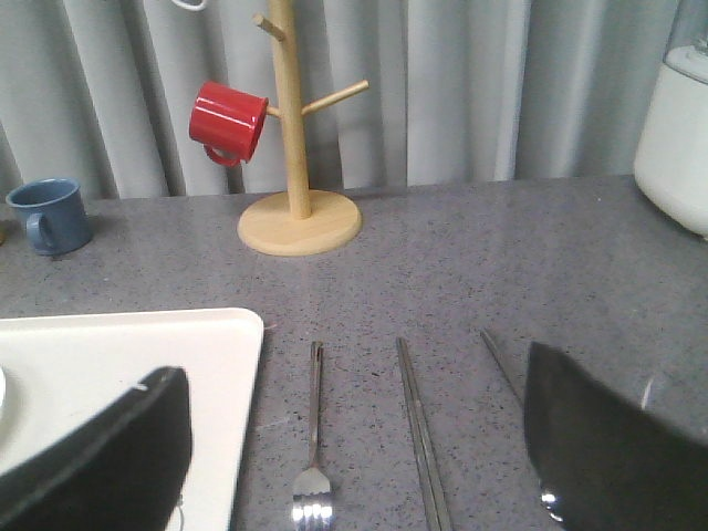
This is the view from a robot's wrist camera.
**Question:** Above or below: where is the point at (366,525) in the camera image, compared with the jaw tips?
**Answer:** Below.

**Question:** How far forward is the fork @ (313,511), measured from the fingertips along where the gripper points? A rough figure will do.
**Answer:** ~17 centimeters.

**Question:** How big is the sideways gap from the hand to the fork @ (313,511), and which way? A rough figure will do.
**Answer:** Left: 3 centimeters.

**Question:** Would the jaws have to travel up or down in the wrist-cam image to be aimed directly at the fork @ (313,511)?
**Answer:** Down.

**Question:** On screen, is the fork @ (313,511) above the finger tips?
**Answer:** No.

